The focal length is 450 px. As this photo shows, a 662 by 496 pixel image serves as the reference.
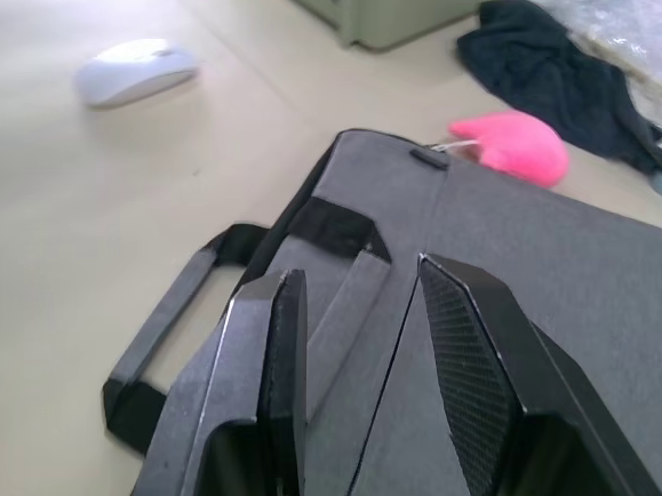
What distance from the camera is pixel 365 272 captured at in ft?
0.83

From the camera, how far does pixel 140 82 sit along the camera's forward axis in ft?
1.27

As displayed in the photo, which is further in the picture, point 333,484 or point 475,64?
point 475,64

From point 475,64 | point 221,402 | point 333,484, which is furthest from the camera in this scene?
point 475,64

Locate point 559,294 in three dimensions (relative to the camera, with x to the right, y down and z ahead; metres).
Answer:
(0.141, 0.029, 0.281)

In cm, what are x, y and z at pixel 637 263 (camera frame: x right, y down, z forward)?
(21.1, 1.1, 31.2)

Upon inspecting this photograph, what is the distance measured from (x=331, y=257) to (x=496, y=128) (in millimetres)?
206

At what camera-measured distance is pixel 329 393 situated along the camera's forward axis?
215 millimetres

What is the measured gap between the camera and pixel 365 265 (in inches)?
10.07

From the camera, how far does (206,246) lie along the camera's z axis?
12.03 inches

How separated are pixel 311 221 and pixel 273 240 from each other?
0.03 meters

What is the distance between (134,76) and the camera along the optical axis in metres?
0.39

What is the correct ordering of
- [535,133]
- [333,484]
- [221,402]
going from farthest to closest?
[535,133]
[333,484]
[221,402]

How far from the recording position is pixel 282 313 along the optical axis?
0.244 ft

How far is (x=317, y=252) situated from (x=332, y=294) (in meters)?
0.03

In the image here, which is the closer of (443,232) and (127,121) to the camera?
(443,232)

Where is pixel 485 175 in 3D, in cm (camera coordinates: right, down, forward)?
(11.4, -5.4, 33.4)

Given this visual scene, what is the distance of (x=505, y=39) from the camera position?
1.565 ft

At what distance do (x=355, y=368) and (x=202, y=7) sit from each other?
455mm

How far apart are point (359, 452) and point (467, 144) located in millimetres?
262

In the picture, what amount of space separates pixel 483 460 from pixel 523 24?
20.24 inches

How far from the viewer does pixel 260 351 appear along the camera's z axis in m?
0.07

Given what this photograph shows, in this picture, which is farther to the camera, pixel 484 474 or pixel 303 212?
pixel 303 212
